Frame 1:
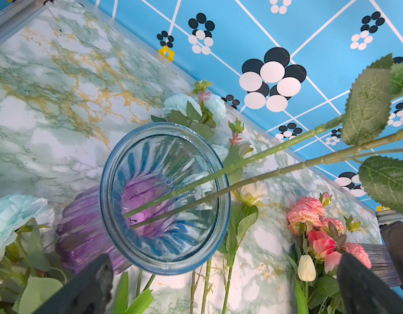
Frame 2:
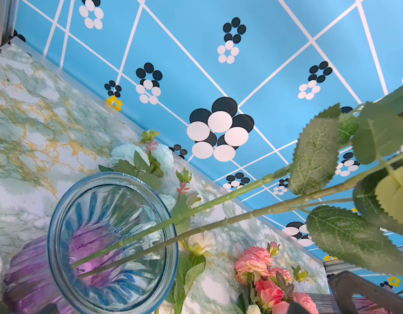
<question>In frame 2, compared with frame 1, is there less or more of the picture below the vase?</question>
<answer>Less</answer>
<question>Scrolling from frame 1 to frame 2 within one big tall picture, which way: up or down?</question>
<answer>Up</answer>
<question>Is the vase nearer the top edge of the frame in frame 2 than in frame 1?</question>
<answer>No</answer>
